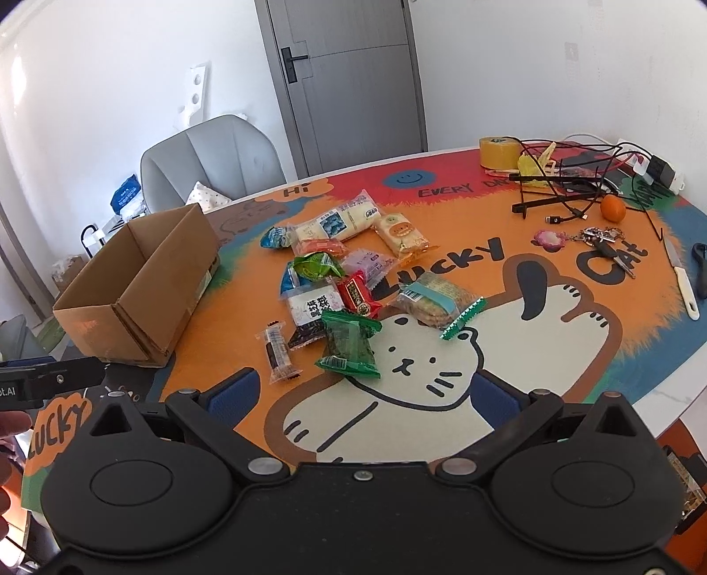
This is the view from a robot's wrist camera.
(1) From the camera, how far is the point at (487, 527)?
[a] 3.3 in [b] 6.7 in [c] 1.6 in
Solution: [c] 1.6 in
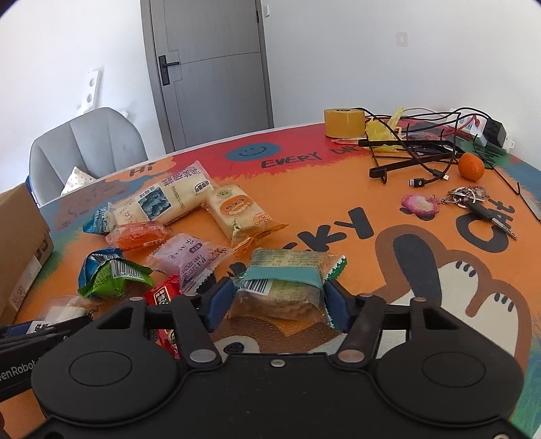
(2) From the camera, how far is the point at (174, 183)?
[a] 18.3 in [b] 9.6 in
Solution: [b] 9.6 in
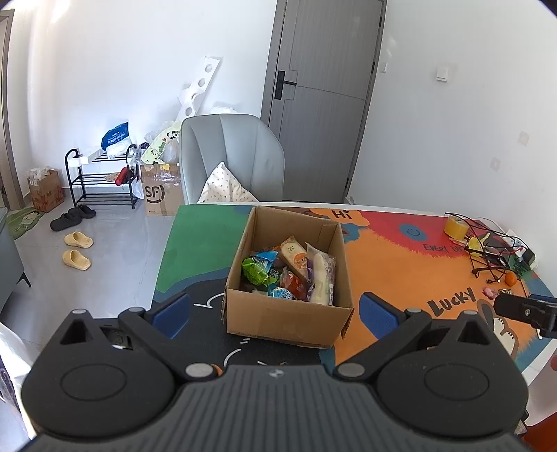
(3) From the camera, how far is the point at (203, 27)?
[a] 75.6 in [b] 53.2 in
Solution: [b] 53.2 in
